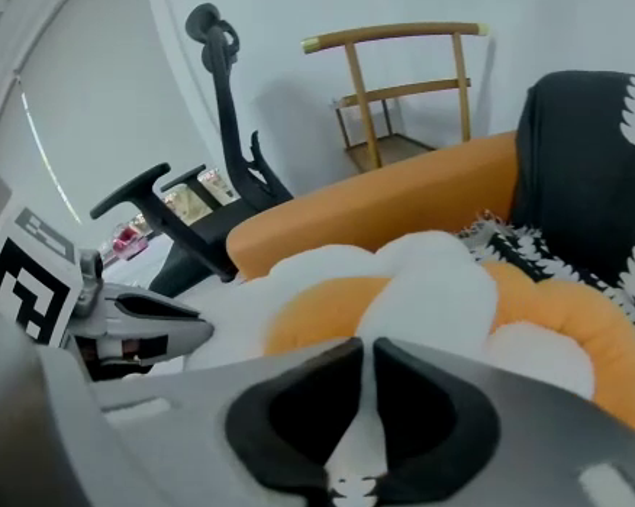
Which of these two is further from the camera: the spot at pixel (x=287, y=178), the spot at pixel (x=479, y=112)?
The spot at pixel (x=287, y=178).
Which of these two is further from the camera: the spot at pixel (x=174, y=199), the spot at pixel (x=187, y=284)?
The spot at pixel (x=174, y=199).
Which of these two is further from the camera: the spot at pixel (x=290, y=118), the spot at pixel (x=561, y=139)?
The spot at pixel (x=290, y=118).
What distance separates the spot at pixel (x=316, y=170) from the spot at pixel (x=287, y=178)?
168 millimetres.
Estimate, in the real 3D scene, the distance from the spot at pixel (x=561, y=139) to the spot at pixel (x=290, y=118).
1081 millimetres.
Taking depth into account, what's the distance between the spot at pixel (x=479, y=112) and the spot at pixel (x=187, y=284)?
994 millimetres.
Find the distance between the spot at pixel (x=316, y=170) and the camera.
1130 millimetres.
